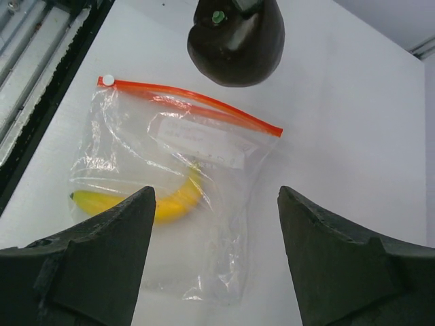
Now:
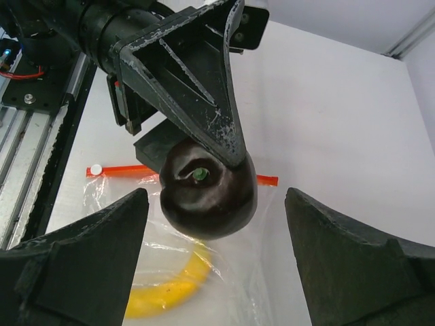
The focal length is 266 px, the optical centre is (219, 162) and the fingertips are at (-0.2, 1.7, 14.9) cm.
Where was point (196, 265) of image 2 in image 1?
[189, 189]
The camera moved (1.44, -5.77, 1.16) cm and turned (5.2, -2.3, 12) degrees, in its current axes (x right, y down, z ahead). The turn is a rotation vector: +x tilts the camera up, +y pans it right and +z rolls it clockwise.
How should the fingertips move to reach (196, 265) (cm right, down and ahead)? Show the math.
Match in image 1: (189, 189)
Lens distortion: small
Corrected for the turn = (189, 189) rotated by (-5.2, 2.3, -12) degrees = (208, 218)
Parallax in y = 218 - 265 = -47 px
Pixels from centre = 218 - 162 = 56 px
Depth = (focal length * move down - pixels from centre * move ahead) / parallax = (266 * (-5.77) - 56 * 1.16) / (-47) = (-1534.82 - 64.96) / (-47) = -1599.78 / (-47) = 34.0 cm
Right of the camera = (x - centre x) * depth / focal length = (196 - 219) * 34.0 / 266 = -2.9 cm
Down from the camera = (y - centre y) * depth / focal length = (265 - 162) * 34.0 / 266 = 13.2 cm
Offset = (right, down, depth) - fingertips = (-2.9, 13.2, 34.0) - (-0.2, 1.7, 14.9) = (-2.7, 11.5, 19.1) cm
If I closed now, would that point be between the fingertips? no
